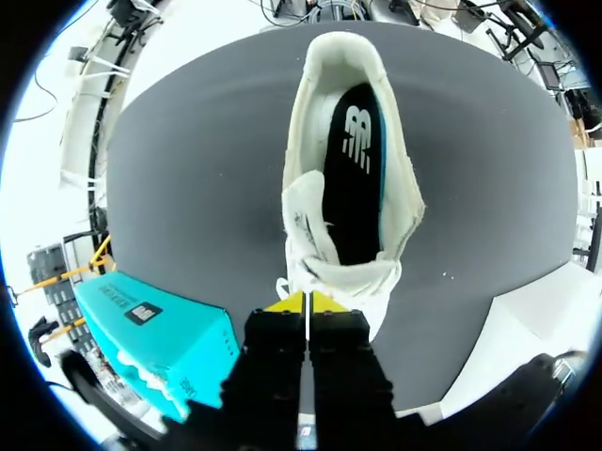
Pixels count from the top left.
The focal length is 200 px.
What's the distance from my viewpoint to the tongue at (x=309, y=226), in m? No need to be exact. Answer in JSON.
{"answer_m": 0.13}
From where this photo was taken, how far away is the shoebox at (x=151, y=329), in m? No need to be exact. Answer in JSON.
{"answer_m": 0.17}
The shoebox at (x=151, y=329) to the tongue at (x=309, y=226), how far, in m? No need to be exact. Answer in JSON.
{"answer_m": 0.25}
From where this photo was taken, how far away is the surface at (x=174, y=221), in m? No need to be exact. Answer in JSON.
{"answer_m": 0.25}
what is distance of the surface at (x=395, y=69) to the camera
Measure in m. No need to be exact. Answer in JSON.
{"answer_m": 0.17}
Which is at less depth: the surface at (x=462, y=233) or the surface at (x=141, y=200)? Answer in JSON.
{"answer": "surface at (x=462, y=233)"}
closer one? the surface at (x=345, y=322) / the surface at (x=294, y=62)
Answer in JSON.
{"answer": "surface at (x=345, y=322)"}
i need the depth for the surface at (x=265, y=254)
Measure in m. No need to be exact. Answer in JSON.
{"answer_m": 0.23}
